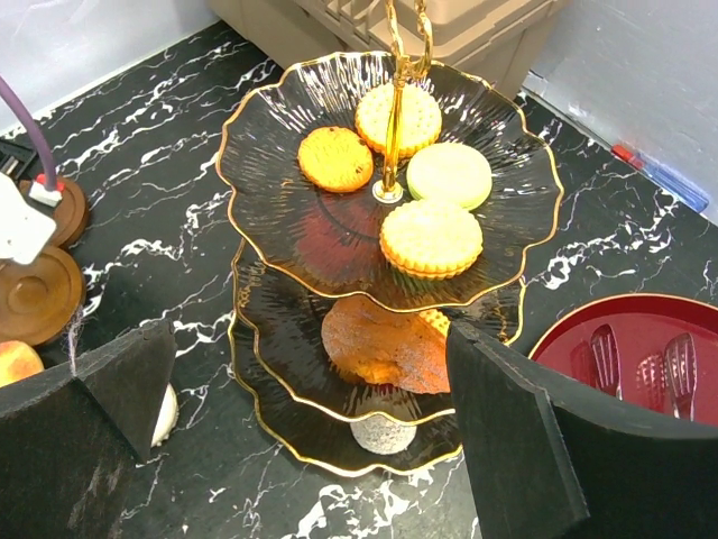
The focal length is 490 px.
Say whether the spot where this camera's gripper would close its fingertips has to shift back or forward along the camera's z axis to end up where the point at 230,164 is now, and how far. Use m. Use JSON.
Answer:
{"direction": "forward", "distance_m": 0.089}

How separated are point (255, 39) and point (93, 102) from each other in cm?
22.3

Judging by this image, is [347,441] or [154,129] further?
[154,129]

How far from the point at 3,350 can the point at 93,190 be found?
20.8 centimetres

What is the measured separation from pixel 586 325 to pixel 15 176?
0.523 metres

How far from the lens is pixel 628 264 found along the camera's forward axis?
525mm

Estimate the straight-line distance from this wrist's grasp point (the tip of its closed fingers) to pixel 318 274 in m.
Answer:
0.064

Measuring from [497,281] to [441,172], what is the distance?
72 millimetres

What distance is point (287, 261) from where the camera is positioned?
0.210 meters

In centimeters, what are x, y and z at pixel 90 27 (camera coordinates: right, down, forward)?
(-35.1, -31.5, 61.2)

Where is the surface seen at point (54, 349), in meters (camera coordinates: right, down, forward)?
(-0.296, 0.078, 0.452)

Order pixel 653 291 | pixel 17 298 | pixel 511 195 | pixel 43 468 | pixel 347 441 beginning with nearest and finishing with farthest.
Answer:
pixel 43 468 < pixel 511 195 < pixel 347 441 < pixel 17 298 < pixel 653 291

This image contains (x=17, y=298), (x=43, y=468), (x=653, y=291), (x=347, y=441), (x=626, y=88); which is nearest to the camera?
(x=43, y=468)

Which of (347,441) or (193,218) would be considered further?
(193,218)

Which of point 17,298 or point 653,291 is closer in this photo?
point 17,298

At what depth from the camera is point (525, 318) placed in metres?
0.491

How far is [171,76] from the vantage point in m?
0.628

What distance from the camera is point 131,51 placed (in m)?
0.662

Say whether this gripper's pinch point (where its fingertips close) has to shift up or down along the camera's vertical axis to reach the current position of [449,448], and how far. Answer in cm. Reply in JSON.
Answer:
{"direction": "down", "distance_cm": 12.6}

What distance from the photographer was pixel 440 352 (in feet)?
1.021

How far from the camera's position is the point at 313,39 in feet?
1.666

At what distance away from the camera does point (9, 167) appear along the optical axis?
14.41 inches

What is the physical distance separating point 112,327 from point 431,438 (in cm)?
32.0

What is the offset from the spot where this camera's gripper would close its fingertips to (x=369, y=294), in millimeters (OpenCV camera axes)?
(21, -8, 60)

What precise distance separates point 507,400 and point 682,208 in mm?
577

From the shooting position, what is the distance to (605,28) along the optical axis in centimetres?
55.3

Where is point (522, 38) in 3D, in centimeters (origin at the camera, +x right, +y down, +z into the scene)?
(16.2, -23.0, 49.4)
